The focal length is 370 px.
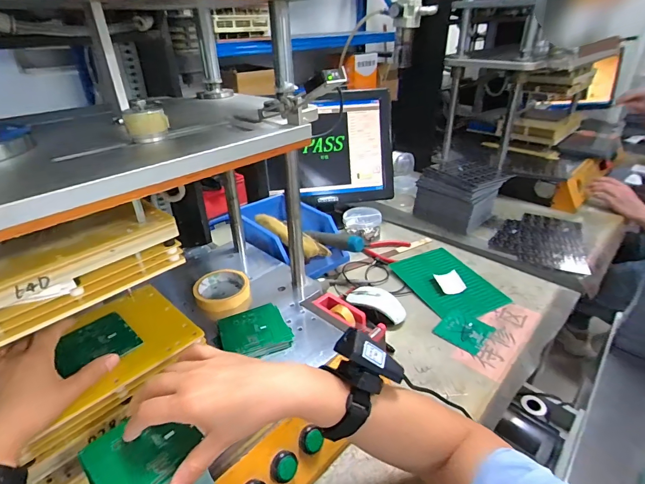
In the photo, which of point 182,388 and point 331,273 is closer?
point 182,388

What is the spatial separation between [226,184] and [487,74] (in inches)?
53.91

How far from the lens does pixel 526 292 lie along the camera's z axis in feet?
2.44

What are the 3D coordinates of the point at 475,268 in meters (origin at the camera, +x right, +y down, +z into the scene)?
(0.341, 0.060, 0.830)

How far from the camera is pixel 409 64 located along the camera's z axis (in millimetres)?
1201

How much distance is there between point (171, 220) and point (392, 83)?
1.25 meters

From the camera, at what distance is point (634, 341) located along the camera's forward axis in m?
0.75

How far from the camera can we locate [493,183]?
0.98 m

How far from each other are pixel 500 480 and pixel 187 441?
0.28 m

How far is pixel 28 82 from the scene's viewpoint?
1.58 meters

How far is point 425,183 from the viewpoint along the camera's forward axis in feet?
3.34

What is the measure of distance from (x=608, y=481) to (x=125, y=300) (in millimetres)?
872

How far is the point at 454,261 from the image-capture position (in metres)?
0.83

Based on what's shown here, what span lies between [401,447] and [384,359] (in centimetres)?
9.4

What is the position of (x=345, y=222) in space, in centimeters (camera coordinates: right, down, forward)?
(5.9, -5.0, 95.7)

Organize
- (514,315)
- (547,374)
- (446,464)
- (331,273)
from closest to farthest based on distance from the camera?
(446,464) → (514,315) → (331,273) → (547,374)

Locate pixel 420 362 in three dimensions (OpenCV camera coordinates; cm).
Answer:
(16.0, 19.7, 60.8)

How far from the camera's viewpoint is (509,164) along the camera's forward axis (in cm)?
122.3

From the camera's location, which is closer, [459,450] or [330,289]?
[459,450]

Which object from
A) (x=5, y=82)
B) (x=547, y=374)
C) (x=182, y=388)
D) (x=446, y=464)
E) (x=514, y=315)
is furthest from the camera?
(x=5, y=82)

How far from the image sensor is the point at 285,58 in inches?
18.75

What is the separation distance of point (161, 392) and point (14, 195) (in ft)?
0.80

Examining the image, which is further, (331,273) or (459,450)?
(331,273)
